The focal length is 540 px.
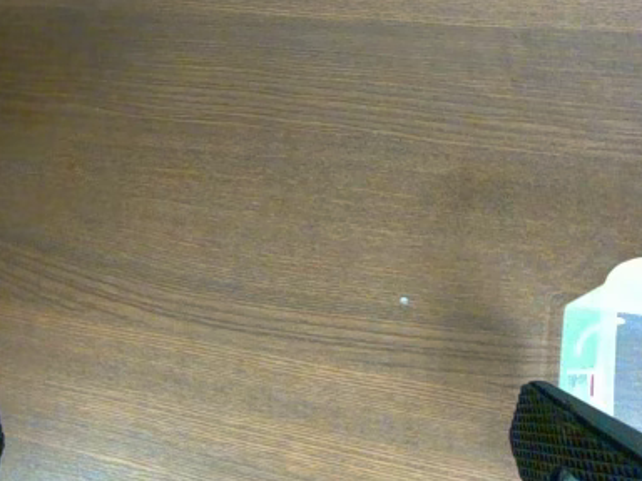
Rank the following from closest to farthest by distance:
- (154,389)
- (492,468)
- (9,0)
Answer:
1. (492,468)
2. (154,389)
3. (9,0)

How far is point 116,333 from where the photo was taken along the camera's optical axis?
0.412 metres

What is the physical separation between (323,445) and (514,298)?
6.60 inches

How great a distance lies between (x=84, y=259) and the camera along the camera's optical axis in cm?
42.9

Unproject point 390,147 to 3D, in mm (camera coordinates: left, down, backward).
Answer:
(-53, -73, -430)

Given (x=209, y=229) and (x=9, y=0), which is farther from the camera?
(x=9, y=0)

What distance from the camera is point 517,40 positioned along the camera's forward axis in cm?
44.3

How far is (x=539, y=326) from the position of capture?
0.391 metres

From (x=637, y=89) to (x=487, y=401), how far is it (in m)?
0.257

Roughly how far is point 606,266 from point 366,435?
202mm

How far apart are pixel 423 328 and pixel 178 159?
236 millimetres

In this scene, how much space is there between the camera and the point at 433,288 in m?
0.402

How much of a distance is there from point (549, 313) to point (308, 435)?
0.611ft

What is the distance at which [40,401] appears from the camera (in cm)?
40.5

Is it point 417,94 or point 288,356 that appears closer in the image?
point 288,356

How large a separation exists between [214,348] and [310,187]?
0.469 feet

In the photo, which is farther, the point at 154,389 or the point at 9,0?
the point at 9,0

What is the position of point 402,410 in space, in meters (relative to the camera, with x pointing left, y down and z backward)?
(-0.054, 0.116, -0.384)

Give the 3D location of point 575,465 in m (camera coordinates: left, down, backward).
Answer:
(-0.037, 0.033, -0.084)

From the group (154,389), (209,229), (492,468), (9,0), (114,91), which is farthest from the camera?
(9,0)

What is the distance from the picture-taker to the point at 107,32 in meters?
0.480

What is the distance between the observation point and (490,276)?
15.79 inches

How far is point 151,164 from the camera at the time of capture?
444 millimetres
